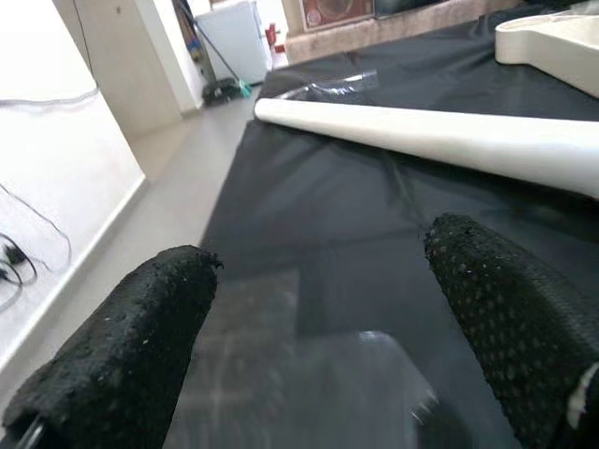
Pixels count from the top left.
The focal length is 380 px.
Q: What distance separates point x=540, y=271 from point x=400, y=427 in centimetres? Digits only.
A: 9.7
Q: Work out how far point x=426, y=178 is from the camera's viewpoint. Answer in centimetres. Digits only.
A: 27.3
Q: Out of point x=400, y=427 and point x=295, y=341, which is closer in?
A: point x=400, y=427
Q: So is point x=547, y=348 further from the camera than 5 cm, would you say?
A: yes
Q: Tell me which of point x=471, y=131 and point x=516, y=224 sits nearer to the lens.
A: point x=516, y=224
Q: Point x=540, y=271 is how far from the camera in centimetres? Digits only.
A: 6.9
